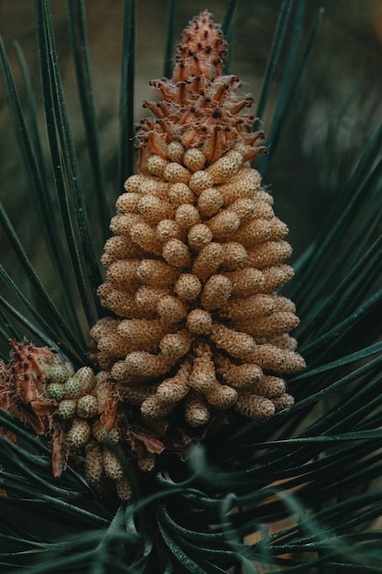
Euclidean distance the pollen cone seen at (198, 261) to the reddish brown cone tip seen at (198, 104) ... 1.3 in
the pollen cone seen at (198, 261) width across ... 1.4 in
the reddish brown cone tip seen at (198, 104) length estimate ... 1.2 in
